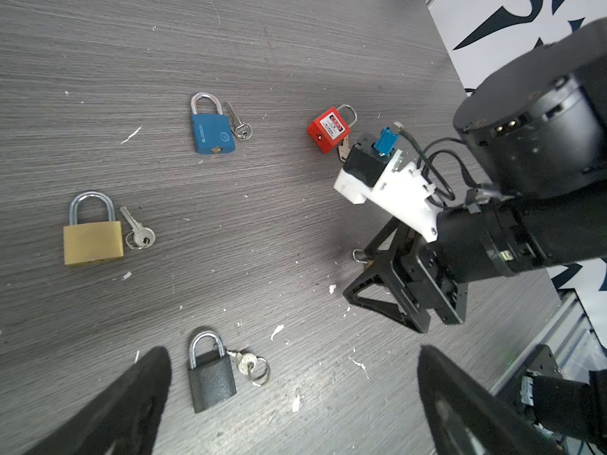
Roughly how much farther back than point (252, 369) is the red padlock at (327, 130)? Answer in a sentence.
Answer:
Along the depth axis, the red padlock at (327, 130) lies beyond point (252, 369) by 9.2 centimeters.
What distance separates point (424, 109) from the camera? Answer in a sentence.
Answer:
The range from the camera to point (424, 109) is 48.6 centimeters.
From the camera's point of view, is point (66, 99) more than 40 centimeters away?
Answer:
no
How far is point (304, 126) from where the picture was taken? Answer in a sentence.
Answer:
By my estimate, point (304, 126) is 32.5 centimeters from the camera.
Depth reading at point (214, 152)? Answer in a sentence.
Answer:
The camera is separated from point (214, 152) by 25.1 centimeters.
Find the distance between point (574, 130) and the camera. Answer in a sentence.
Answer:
In this image, the depth of point (574, 130) is roughly 12.4 centimeters.
